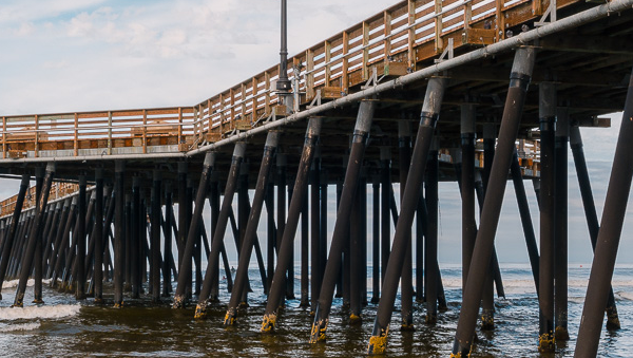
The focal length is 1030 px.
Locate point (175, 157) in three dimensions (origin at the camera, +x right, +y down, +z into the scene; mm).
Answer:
(-4294, -647, 31703)

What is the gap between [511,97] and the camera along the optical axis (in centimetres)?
1406

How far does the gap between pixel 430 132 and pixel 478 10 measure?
7.06 ft

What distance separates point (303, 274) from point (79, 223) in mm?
8990

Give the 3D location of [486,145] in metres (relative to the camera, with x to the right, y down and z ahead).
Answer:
(3.78, -0.75, 22.84)

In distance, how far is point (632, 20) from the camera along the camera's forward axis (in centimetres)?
1362

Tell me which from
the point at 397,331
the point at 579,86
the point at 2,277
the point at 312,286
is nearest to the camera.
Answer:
the point at 579,86

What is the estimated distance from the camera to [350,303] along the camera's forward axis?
78.4 ft

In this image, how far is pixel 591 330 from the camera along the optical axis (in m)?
11.5

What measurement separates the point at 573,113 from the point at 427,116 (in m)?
5.86

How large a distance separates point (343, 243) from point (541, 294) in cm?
389

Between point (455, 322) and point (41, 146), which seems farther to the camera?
point (41, 146)

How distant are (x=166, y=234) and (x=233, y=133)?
59.1ft

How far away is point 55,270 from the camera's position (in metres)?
52.5

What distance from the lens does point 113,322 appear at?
86.7 ft

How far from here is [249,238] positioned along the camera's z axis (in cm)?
2337

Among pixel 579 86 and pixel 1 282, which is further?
pixel 1 282

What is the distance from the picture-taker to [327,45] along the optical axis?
21.0 m

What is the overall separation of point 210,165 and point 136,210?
298 inches

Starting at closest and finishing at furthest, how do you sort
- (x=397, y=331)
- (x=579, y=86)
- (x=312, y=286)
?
(x=579, y=86) < (x=397, y=331) < (x=312, y=286)

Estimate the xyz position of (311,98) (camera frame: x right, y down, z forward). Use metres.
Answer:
(-0.10, -1.69, 21.78)

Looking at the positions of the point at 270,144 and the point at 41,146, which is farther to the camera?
the point at 41,146

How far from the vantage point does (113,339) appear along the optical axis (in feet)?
72.0
